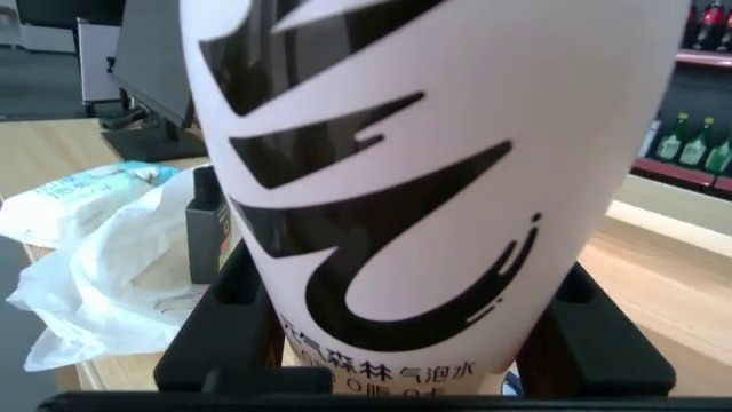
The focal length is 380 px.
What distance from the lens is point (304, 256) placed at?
6.0cm

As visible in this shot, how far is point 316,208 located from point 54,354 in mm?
335

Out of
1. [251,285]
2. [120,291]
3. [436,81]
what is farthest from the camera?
[120,291]

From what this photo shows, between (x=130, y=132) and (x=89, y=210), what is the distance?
533 mm

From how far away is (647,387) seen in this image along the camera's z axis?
6.4cm

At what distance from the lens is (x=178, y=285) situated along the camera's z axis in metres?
0.438

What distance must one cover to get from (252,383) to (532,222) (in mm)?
51

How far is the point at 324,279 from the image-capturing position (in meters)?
0.062

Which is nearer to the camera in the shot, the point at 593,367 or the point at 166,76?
the point at 593,367

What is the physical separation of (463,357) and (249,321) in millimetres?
43

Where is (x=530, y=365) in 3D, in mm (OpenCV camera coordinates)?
(38, 37, 85)

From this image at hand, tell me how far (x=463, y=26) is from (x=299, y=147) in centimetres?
2.4

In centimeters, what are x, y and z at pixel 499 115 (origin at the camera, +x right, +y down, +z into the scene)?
(1.6, -1.1, 4.5)

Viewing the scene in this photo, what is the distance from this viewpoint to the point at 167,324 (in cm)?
37.5

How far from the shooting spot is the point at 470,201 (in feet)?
0.167

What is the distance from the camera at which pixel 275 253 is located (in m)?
0.064

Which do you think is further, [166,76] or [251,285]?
[166,76]

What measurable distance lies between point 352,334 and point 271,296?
0.020m

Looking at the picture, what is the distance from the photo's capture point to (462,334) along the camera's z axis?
66 mm

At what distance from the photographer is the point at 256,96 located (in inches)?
1.90

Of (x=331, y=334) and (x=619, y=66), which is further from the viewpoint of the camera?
(x=331, y=334)

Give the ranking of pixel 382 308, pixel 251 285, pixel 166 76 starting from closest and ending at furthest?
1. pixel 382 308
2. pixel 251 285
3. pixel 166 76

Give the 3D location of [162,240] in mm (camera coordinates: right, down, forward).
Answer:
(-250, 46, 461)
